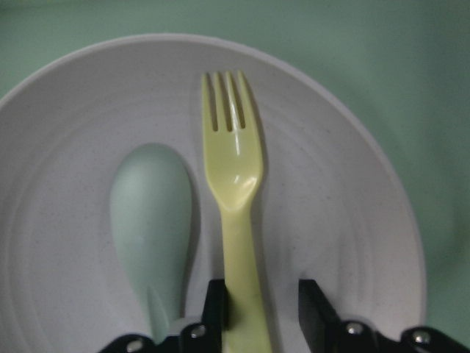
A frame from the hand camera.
Q1. Find the true width of the spoon.
A1. 0.03 m

Q2. What's the camera depth reading for the fork?
A2. 0.15 m

Q3. Measure the fork at (232,145) to the spoon at (150,190), straight line.
A3. 0.04 m

Q4. The spoon — how long is it?
A4. 0.08 m

Q5. What's the range from the camera to the spoon?
A5. 0.14 m

